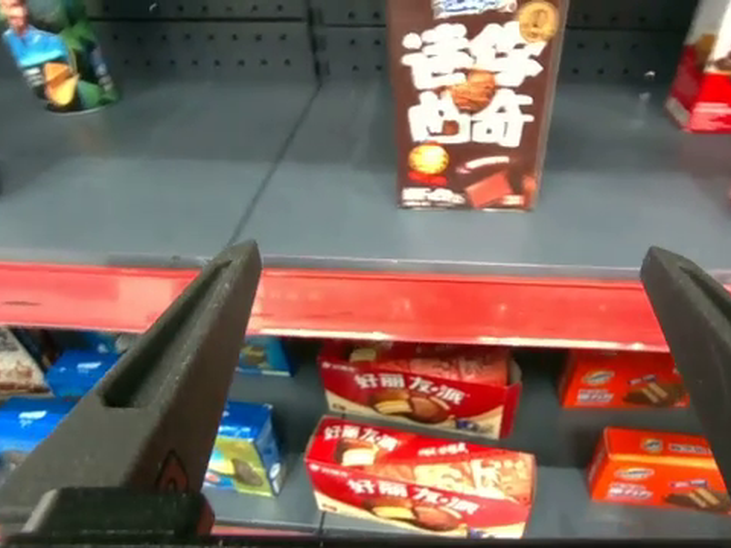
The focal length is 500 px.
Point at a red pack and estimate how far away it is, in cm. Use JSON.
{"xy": [446, 487], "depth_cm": 50.2}
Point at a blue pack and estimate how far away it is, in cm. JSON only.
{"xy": [81, 366], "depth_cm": 59.6}
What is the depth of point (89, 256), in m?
0.31
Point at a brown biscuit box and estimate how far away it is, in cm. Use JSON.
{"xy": [474, 47], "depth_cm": 26.7}
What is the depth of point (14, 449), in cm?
53.5
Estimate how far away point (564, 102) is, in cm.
46.6
